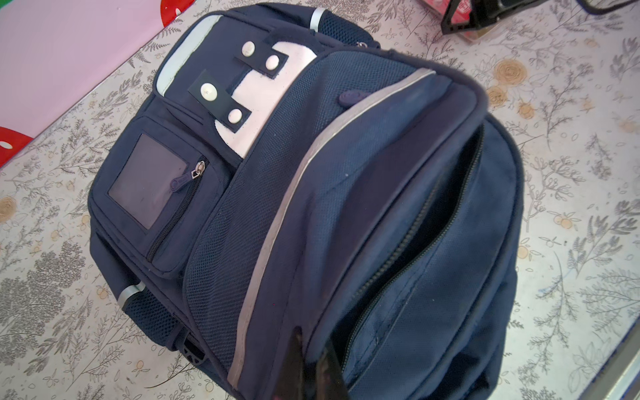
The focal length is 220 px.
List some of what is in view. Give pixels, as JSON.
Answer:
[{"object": "unzipped pocket", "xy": [436, 222]}]

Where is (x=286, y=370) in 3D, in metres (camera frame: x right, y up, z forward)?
(-0.008, -0.047, 0.069)

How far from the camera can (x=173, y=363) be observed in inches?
10.21

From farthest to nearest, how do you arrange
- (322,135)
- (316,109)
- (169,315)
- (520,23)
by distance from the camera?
(520,23) → (169,315) → (316,109) → (322,135)

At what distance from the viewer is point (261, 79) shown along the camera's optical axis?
222 millimetres

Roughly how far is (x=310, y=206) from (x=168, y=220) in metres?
0.186

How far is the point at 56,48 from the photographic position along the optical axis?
0.337 m

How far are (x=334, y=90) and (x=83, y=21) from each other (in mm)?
450

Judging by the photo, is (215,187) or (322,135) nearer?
(322,135)

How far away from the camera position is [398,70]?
0.135 meters

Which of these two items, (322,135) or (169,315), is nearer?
(322,135)

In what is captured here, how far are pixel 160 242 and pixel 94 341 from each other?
17.8 centimetres

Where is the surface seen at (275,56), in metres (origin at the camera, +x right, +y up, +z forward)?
(-0.036, 0.142, 0.221)

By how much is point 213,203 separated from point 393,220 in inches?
6.66

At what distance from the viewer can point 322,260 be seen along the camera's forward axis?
0.319 ft

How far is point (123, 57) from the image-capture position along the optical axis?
0.388 metres

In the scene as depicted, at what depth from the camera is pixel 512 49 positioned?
30.1cm

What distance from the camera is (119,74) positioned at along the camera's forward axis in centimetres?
37.3
